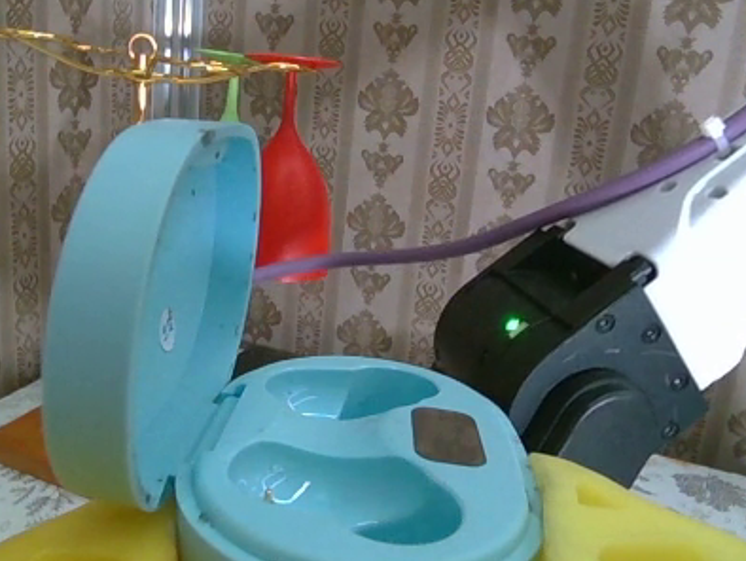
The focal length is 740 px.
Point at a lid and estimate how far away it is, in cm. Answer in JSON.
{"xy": [180, 294], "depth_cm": 8.7}
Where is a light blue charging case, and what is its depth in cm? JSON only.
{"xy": [356, 495], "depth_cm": 8.0}
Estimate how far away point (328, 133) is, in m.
0.823
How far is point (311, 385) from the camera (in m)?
0.104
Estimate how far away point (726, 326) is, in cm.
24.4
